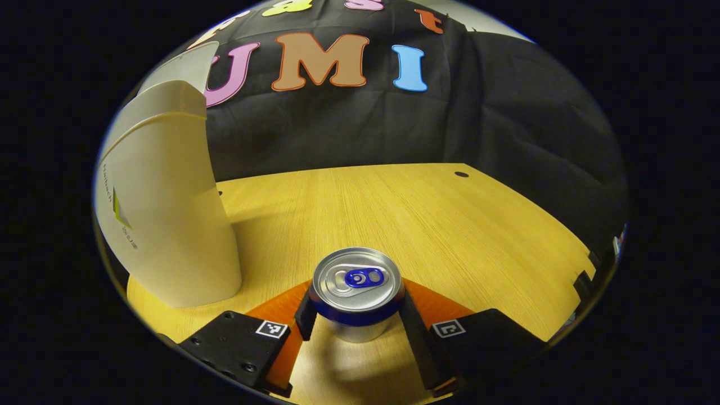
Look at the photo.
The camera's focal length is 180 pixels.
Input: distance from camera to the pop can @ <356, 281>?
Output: That's 4.1 inches.
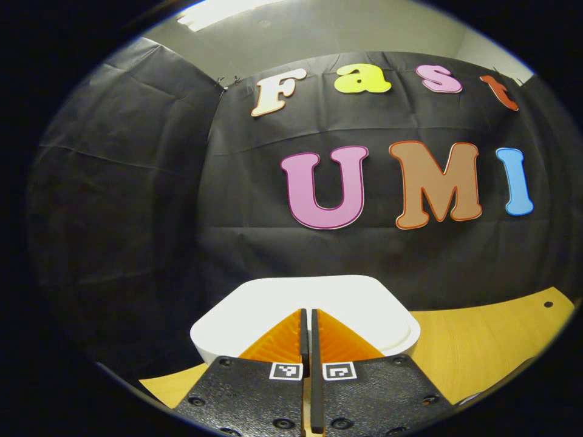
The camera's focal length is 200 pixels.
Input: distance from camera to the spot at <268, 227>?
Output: That's 28.7 inches.
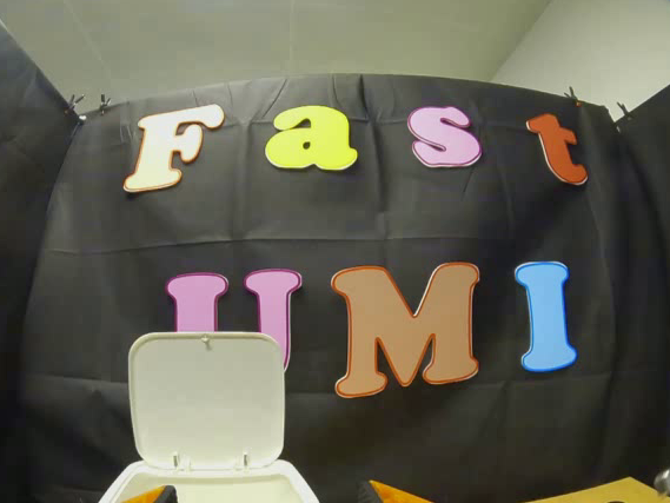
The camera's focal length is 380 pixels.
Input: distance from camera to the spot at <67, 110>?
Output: That's 34.0 inches.
